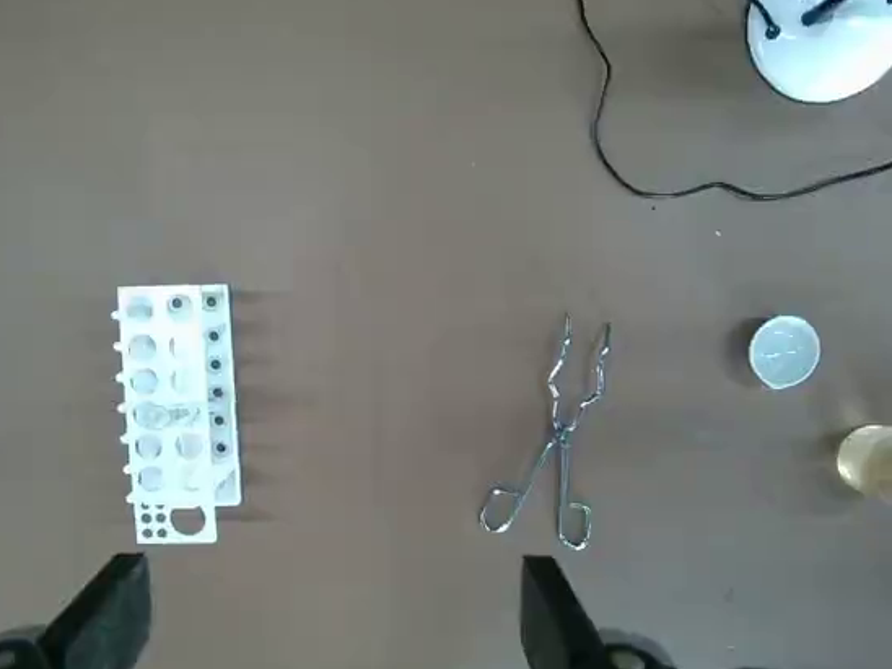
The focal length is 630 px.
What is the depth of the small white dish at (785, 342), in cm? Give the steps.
Actual size ≈ 6.6 cm
Edges: (758, 377), (810, 325)
Apparent size = √((810 − 758)² + (377 − 325)²) = 74 px
Depth = focal length × actual size ÷ apparent size = 630 × 6.6 ÷ 74 = 56.2 cm
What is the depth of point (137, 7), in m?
0.58
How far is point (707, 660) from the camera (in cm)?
64.9
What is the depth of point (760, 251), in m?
0.59
